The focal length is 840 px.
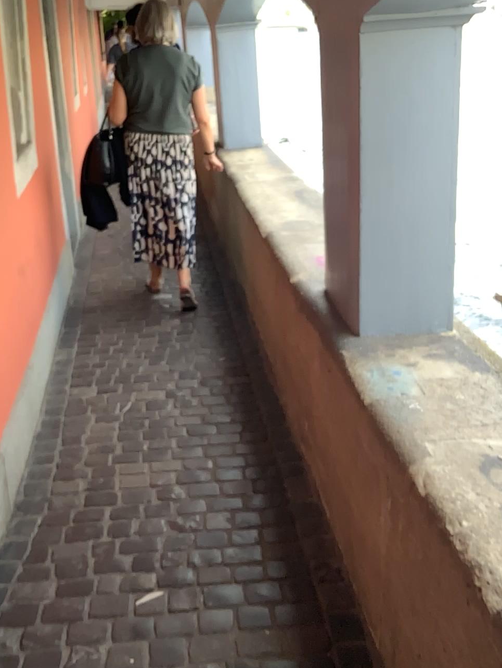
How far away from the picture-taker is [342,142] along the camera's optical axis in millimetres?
2200

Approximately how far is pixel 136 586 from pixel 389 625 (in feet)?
2.46

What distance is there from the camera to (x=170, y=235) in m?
4.58

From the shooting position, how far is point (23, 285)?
3.29 m

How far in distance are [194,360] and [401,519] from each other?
2195 mm

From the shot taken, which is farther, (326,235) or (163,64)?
(163,64)

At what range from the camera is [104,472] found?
288 centimetres

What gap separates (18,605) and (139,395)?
134 centimetres

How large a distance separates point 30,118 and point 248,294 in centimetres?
135

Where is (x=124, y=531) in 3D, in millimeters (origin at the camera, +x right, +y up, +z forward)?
(-385, -600, 2554)

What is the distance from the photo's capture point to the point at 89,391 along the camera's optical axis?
353cm

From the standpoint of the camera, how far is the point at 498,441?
5.85ft

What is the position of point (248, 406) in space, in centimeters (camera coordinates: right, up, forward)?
(-1, -29, 338)

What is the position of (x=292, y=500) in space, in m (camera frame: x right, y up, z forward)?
(0.13, -0.53, 2.70)

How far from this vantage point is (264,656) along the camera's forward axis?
6.74 feet

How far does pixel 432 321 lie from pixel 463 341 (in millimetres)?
116

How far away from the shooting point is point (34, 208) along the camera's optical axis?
3745 millimetres

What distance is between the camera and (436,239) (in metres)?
2.32

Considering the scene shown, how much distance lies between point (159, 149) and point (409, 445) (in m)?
3.04
